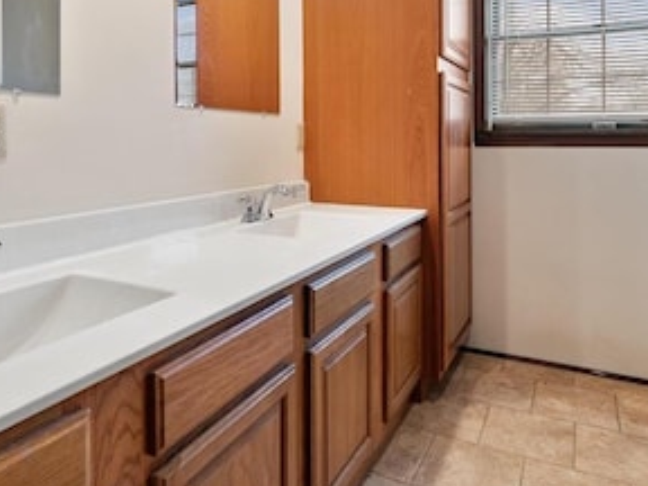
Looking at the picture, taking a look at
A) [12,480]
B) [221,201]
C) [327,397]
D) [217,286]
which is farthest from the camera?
[221,201]

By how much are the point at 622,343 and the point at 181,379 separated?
7.63 feet

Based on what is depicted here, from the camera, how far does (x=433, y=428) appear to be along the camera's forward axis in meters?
2.20

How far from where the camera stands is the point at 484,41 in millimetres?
2592

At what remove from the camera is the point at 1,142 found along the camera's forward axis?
3.87 ft

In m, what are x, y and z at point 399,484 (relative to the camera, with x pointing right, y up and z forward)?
(0.25, -0.76, 1.87)

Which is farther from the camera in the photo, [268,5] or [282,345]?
[268,5]

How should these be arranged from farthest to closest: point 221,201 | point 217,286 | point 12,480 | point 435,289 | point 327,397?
point 435,289 > point 221,201 > point 327,397 > point 217,286 > point 12,480

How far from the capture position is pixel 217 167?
1861mm

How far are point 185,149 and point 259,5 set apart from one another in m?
0.72

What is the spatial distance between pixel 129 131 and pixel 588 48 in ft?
6.83

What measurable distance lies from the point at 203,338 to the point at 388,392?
1091mm

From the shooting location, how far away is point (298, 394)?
1.32 metres

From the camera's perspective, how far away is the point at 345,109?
2282 millimetres

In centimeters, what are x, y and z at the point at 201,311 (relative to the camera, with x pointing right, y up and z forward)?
(-21, -11, 96)

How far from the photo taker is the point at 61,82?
4.27ft

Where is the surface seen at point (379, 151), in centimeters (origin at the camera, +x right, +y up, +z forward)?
(23, 40, 225)

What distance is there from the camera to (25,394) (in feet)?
2.20

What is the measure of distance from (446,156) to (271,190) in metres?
0.74

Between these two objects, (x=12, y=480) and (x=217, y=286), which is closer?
(x=12, y=480)

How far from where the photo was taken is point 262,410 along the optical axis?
1157mm

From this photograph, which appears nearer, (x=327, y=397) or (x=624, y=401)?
(x=327, y=397)

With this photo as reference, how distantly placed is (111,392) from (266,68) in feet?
5.18
